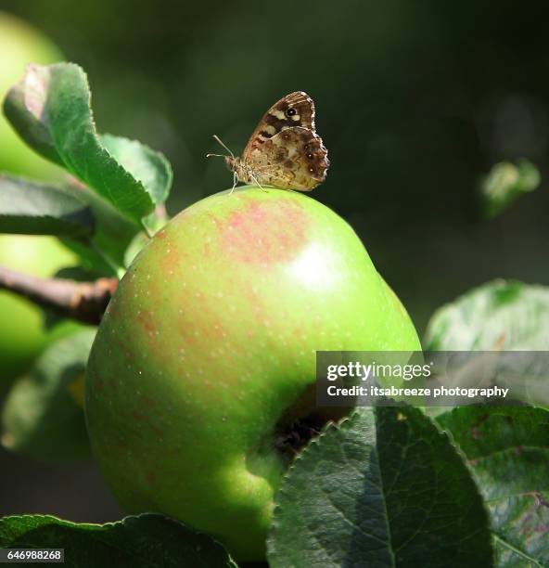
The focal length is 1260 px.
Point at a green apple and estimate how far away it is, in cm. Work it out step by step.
Location: (227, 355)
Endpoints: (141, 510), (316, 201)
Apparent size = √((316 - 141)² + (510 - 201)²) = 355 px
Physical size ≈ 8.2 cm
Depth = focal length · physical size / apparent size = 1260 · 8.2 / 355 = 29.1 cm
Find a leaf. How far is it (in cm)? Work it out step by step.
Location: (379, 497)
Endpoints: (277, 501), (479, 496)
Apparent size = √((479 - 277)² + (501 - 496)²) = 202 px
Physical size ≈ 4.3 cm
Depth = focal length · physical size / apparent size = 1260 · 4.3 / 202 = 26.8 cm
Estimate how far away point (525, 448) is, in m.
0.299
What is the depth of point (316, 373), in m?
0.291
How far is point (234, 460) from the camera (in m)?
0.292
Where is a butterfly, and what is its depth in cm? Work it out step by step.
Location: (282, 148)
Endpoints: (231, 191), (313, 118)
Apparent size = √((313 - 231)² + (191 - 118)²) = 110 px
Physical size ≈ 3.1 cm
Depth = focal length · physical size / apparent size = 1260 · 3.1 / 110 = 35.5 cm
